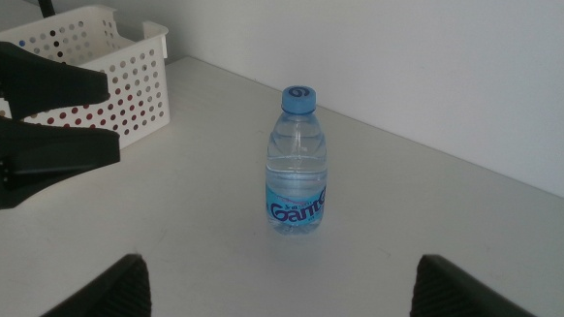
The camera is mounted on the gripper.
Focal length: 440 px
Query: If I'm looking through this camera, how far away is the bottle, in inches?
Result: around 16.7 inches
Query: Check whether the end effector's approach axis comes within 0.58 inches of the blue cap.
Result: no
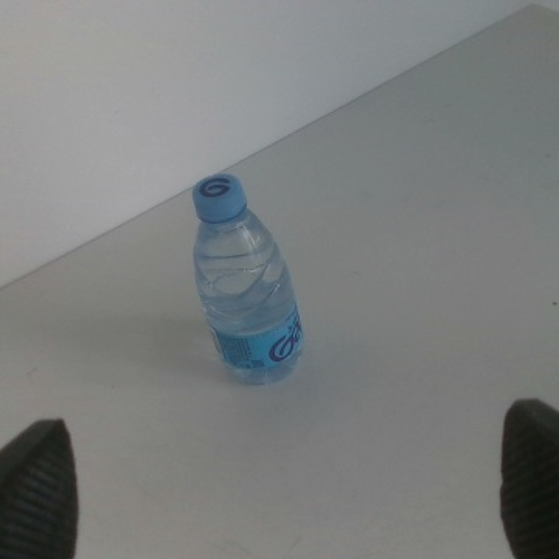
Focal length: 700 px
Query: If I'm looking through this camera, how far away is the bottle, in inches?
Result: around 17.5 inches
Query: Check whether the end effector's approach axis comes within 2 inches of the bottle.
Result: no
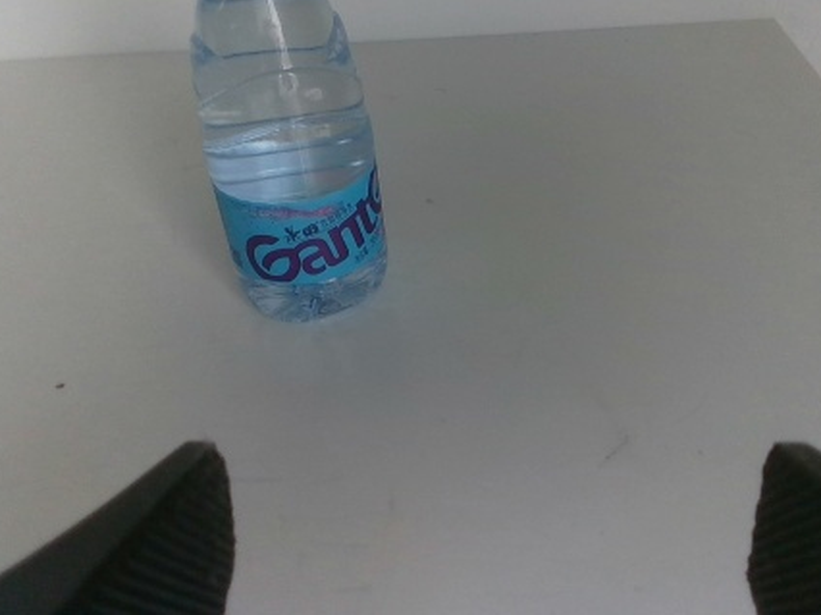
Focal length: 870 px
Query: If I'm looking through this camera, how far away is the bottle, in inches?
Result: around 12.3 inches
